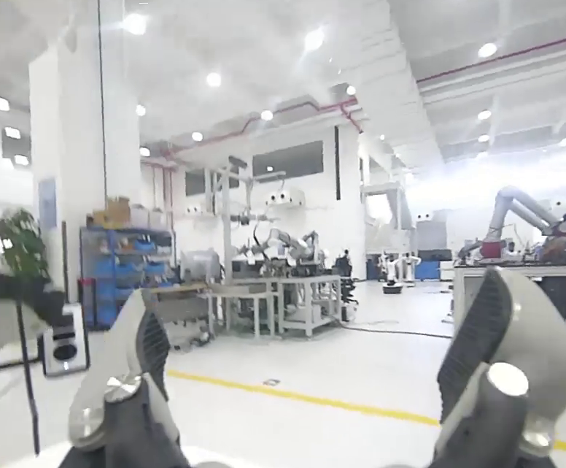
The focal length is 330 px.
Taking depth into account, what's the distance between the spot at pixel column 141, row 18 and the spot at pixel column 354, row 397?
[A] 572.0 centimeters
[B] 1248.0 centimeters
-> A
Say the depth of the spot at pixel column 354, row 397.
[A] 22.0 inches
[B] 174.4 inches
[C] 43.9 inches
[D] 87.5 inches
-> D
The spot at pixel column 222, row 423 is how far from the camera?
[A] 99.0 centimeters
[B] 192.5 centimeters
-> B
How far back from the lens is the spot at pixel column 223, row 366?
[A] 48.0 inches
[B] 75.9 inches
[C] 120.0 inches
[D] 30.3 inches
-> C
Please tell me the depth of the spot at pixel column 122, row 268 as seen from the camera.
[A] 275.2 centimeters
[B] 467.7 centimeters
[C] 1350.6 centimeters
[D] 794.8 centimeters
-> B
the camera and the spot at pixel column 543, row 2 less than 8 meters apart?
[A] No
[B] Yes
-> B
